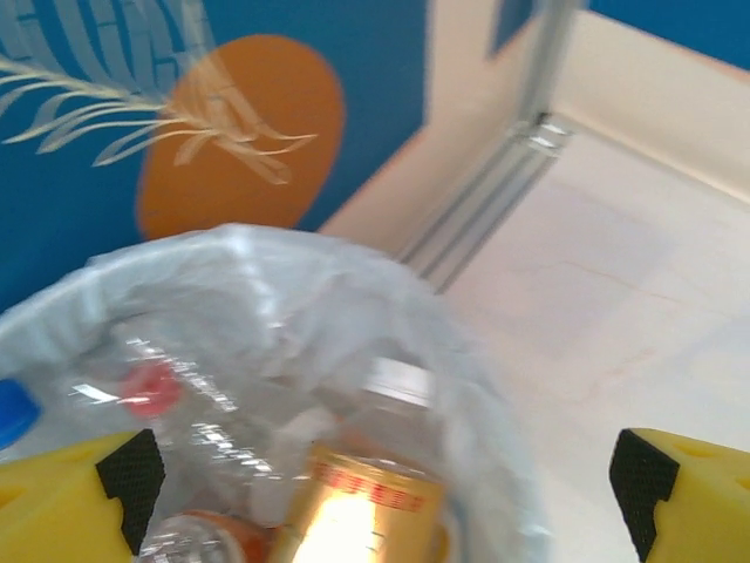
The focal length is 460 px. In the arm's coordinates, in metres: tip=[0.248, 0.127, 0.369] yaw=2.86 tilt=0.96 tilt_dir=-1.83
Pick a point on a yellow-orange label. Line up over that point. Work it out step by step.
Yellow-orange label: pixel (366, 499)
Where the gripper would land: (391, 494)
Error right in the picture: about -0.011 m
Error up in the picture: about -0.002 m
Picture right, in the arm's axes = (cos(yaw), sin(yaw)) = (cos(2.86), sin(2.86)) = (-0.961, 0.278)
Picture up, in the arm's axes = (-sin(yaw), cos(yaw)) = (-0.278, -0.961)
Move = error right * picture right + error up * picture up = -0.011 * (-0.961, 0.278) + (-0.002) * (-0.278, -0.961) = (0.011, -0.001) m
Goal = tip + move = (0.248, 0.127) + (0.011, -0.001) = (0.259, 0.126) m
Length of the move = sqrt(0.011^2 + (-0.001)^2) = 0.011 m
Lined up to begin with (within 0.02 m)? 0.011 < 0.02, so yes
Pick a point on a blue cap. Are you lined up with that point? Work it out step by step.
Blue cap: pixel (9, 413)
Where the gripper would land: (391, 494)
Error right in the picture: about -0.161 m
Error up in the picture: about 0.031 m
Picture right, in the arm's axes = (cos(yaw), sin(yaw)) = (cos(2.86), sin(2.86)) = (-0.961, 0.278)
Picture up, in the arm's axes = (-sin(yaw), cos(yaw)) = (-0.278, -0.961)
Move = error right * picture right + error up * picture up = -0.161 * (-0.961, 0.278) + 0.031 * (-0.278, -0.961) = (0.146, -0.075) m
Goal = tip + move = (0.248, 0.127) + (0.146, -0.075) = (0.394, 0.052) m
Length of the move = sqrt(0.146^2 + (-0.075)^2) = 0.164 m
Lined up (within 0.02 m)? 0.164 >= 0.02, so no
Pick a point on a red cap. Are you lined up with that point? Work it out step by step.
Red cap: pixel (150, 388)
Where the gripper would land: (391, 494)
Error right in the picture: about -0.134 m
Error up in the picture: about 0.057 m
Picture right, in the arm's axes = (cos(yaw), sin(yaw)) = (cos(2.86), sin(2.86)) = (-0.961, 0.278)
Picture up, in the arm's axes = (-sin(yaw), cos(yaw)) = (-0.278, -0.961)
Move = error right * picture right + error up * picture up = -0.134 * (-0.961, 0.278) + 0.057 * (-0.278, -0.961) = (0.113, -0.092) m
Goal = tip + move = (0.248, 0.127) + (0.113, -0.092) = (0.361, 0.035) m
Length of the move = sqrt(0.113^2 + (-0.092)^2) = 0.146 m
Lined up (within 0.02 m)? 0.146 >= 0.02, so no
